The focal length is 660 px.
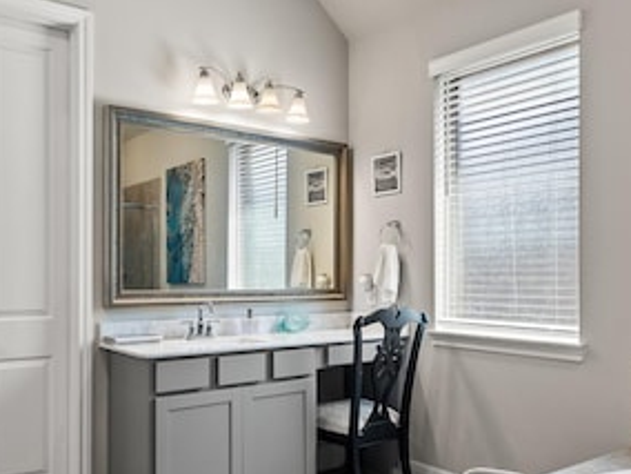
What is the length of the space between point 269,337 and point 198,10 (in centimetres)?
164

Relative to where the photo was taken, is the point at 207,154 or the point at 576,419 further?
the point at 207,154

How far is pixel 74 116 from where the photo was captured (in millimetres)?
2968

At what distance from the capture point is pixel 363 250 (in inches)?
148

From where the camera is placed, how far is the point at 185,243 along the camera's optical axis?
327 centimetres

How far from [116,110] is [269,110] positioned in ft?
2.64

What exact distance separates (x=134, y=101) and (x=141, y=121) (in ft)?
0.32

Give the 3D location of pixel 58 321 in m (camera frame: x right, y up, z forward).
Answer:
(-1.14, -0.38, 2.94)

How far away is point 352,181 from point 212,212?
883 millimetres

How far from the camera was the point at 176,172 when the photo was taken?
3.26 metres

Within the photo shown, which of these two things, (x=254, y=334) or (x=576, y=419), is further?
(x=254, y=334)

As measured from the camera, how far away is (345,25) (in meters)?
3.87

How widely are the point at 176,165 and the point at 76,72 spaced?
59 centimetres

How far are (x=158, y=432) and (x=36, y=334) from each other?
749 mm

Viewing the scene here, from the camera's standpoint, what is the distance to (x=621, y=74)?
2594 millimetres

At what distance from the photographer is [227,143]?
11.3 ft

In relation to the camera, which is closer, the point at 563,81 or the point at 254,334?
the point at 563,81

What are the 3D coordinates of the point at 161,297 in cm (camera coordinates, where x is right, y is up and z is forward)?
(-73, -29, 316)

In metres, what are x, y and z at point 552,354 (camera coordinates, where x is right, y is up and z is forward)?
(0.99, -0.50, 2.74)

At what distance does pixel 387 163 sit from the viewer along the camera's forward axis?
3.62 m

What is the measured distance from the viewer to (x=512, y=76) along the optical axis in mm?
3075
